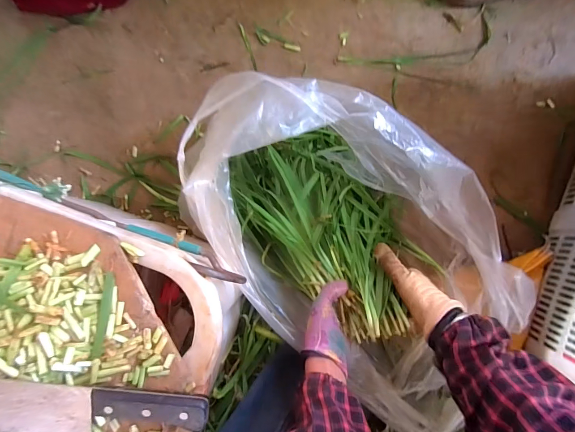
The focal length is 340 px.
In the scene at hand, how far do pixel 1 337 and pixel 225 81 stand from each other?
1.266 feet

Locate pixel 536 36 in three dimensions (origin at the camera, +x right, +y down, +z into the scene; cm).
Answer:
(45.9, -33.2, 62.2)

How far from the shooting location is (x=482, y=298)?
503 millimetres

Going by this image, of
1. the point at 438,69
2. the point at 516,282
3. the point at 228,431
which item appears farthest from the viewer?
the point at 438,69

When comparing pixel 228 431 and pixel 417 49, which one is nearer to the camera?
pixel 228 431

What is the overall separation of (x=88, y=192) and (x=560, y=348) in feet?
2.90

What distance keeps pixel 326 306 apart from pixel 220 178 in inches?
10.14

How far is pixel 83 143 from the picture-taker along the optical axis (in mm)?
749

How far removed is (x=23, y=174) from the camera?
29.75 inches

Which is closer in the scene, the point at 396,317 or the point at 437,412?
the point at 396,317

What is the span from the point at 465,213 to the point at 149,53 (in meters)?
0.69

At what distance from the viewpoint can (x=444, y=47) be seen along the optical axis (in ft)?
2.12

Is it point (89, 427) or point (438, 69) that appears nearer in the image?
point (89, 427)

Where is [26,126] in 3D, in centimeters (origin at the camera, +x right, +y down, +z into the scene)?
(-59.1, -20.3, 76.4)

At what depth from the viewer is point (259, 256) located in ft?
1.92

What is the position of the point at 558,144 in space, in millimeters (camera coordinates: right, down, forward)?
(491, -129, 611)

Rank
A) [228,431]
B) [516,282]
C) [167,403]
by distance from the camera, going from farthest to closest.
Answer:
[516,282] > [228,431] > [167,403]

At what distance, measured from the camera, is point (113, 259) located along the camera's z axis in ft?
1.05

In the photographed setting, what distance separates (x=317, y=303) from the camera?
18.54 inches

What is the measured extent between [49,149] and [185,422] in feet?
2.36

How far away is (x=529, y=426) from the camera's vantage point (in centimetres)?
30.1

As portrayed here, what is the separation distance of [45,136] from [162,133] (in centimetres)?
28.3

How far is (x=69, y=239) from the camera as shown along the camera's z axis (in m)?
0.33
